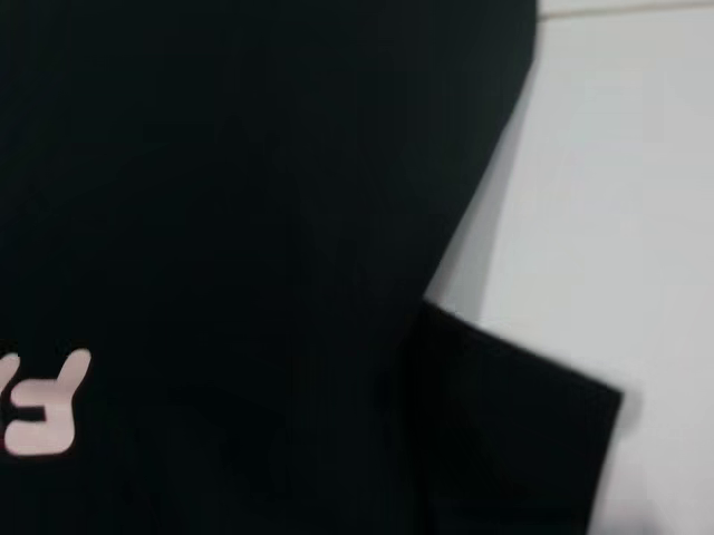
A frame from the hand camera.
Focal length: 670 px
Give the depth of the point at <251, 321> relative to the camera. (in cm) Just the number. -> 27.5
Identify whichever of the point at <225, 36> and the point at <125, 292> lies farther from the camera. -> point at <225, 36>
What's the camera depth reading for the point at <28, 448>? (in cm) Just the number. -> 27.9
